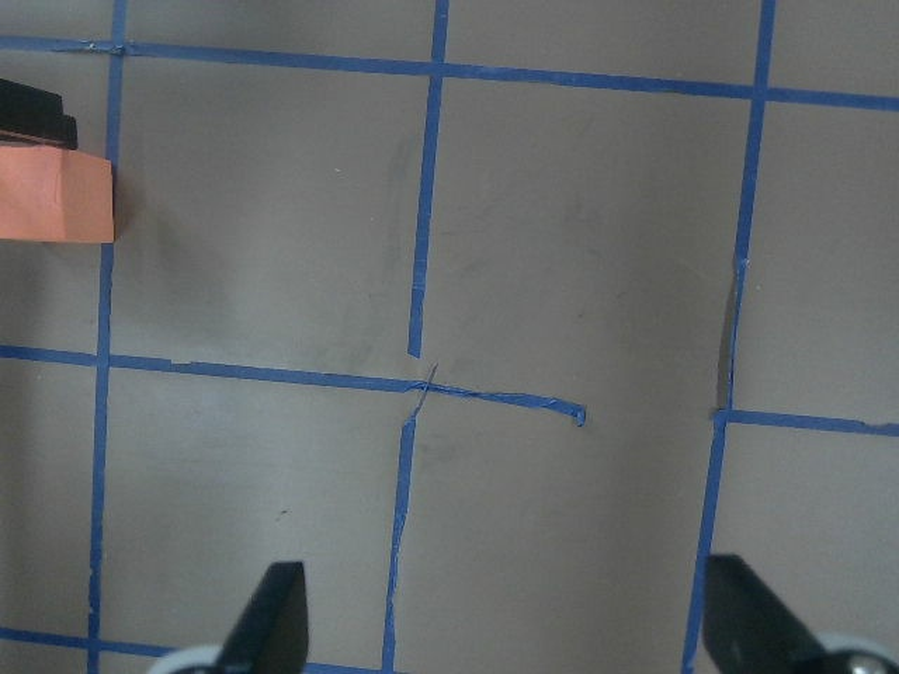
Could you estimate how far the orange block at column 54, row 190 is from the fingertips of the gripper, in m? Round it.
0.43
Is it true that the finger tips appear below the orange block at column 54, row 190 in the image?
yes
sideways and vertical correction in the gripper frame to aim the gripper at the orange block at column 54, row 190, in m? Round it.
left: 0.28 / up: 0.13
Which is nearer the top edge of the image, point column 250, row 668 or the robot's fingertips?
the robot's fingertips
